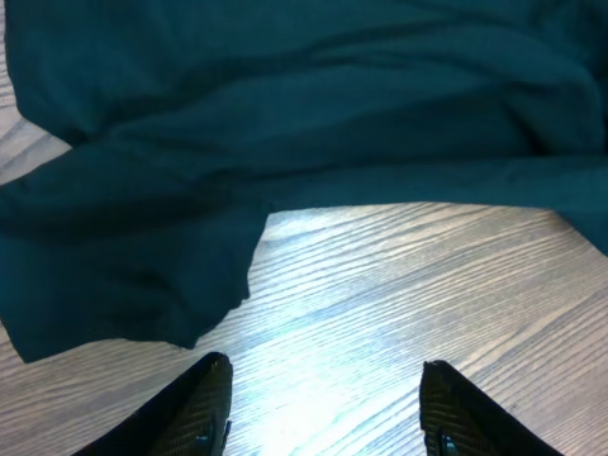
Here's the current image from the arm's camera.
1. how far is the cloth at pixel column 240, row 109 in front of gripper along the direction its pointing
In mm, please. No need to be exact.
That'd be 205 mm.
2. Operator here: in the gripper camera, should I jog up or down to aim at the cloth at pixel column 240, row 109?
Direction: up.
3. lateral delta fingertips to the cloth at pixel column 240, row 109
In mm, please. No need to be exact.
Looks like 58 mm to the left.
